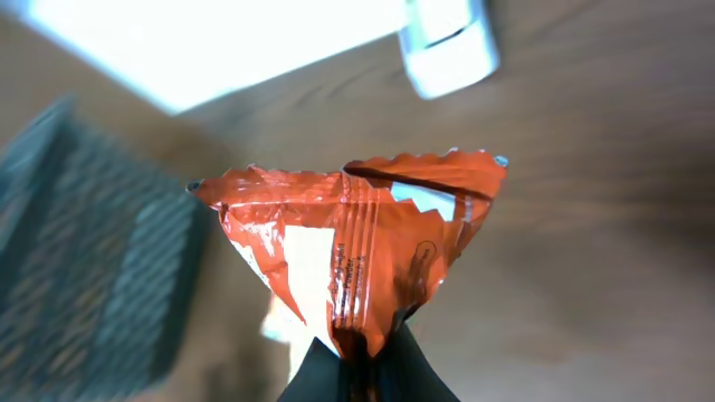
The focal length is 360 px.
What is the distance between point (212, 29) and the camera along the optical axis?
670 mm

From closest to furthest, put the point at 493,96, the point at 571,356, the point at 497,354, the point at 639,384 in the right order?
the point at 639,384 < the point at 571,356 < the point at 497,354 < the point at 493,96

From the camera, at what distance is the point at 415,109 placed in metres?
0.496

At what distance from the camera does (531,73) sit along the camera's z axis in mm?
418

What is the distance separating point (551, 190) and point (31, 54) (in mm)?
1153

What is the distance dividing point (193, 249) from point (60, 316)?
209mm

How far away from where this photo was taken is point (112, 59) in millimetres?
819

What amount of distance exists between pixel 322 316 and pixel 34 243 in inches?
20.37

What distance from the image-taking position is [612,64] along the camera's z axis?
37.0cm

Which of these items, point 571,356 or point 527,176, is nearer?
point 571,356

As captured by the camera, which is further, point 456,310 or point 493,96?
point 493,96

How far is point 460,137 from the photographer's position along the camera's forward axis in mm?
436

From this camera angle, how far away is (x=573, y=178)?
13.64 inches

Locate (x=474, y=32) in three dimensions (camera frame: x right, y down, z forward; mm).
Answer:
(134, -186, 401)

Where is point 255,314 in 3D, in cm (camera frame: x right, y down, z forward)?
(-13.9, 16.1, 50.8)

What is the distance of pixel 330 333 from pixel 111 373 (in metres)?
0.565

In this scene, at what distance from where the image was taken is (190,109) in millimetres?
925

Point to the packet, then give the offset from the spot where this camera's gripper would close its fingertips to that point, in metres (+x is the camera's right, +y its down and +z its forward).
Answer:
(358, 228), offset (0.001, -0.029, -0.020)
